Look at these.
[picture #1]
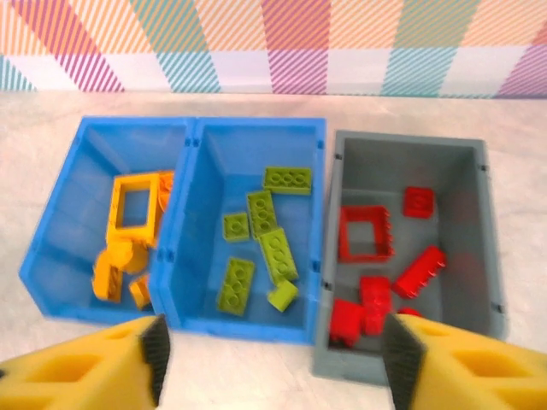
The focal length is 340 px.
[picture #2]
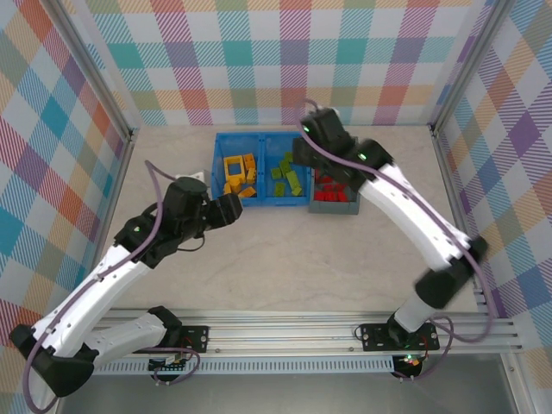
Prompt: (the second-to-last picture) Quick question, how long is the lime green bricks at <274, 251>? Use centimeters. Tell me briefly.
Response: The span of the lime green bricks at <274, 251> along its longest direction is 6.0 cm.

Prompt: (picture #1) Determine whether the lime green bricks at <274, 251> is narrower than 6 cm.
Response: yes

